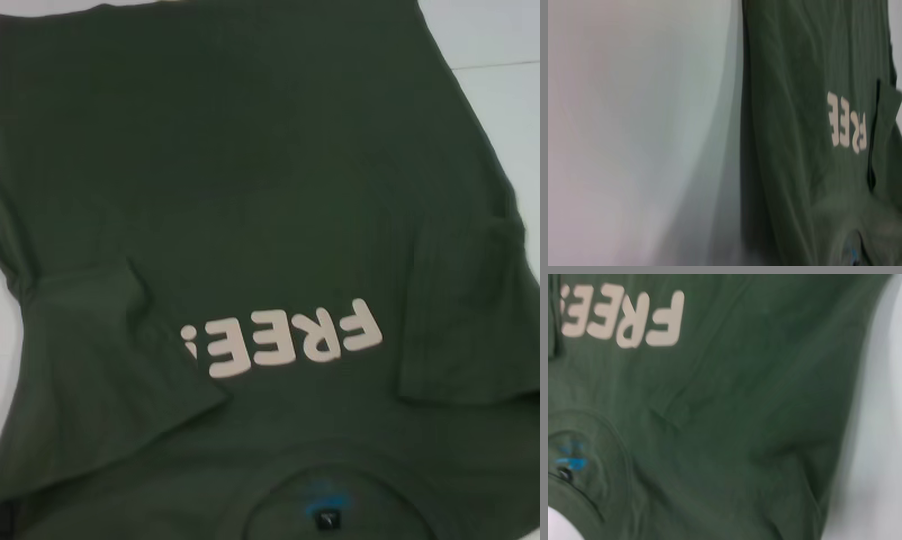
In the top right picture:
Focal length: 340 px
- How far away does point 877,37 sit from the point where this was shot, in cm? Reply in plain English.
- The z-distance from the camera to point 877,37 is 50.8 centimeters.
